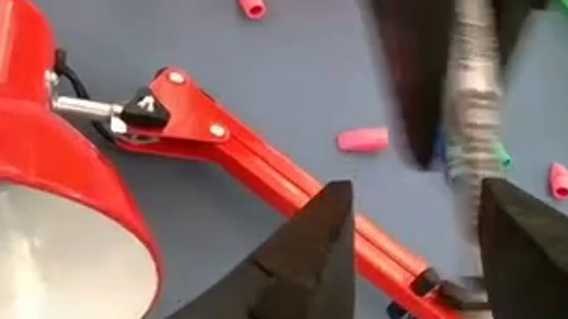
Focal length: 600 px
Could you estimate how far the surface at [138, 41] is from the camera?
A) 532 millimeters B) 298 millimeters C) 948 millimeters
B
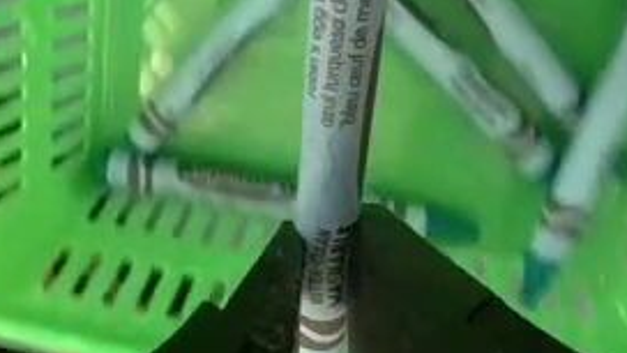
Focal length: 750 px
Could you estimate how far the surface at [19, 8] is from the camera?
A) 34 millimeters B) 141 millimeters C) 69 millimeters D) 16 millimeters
B
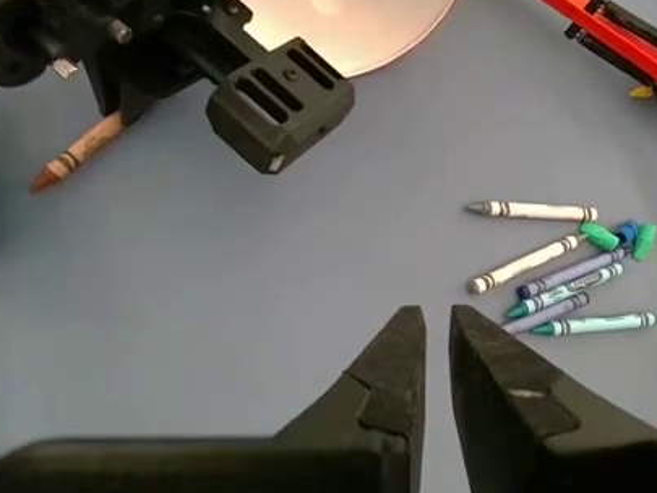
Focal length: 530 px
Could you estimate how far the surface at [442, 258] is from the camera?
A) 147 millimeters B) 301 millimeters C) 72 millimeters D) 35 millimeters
B
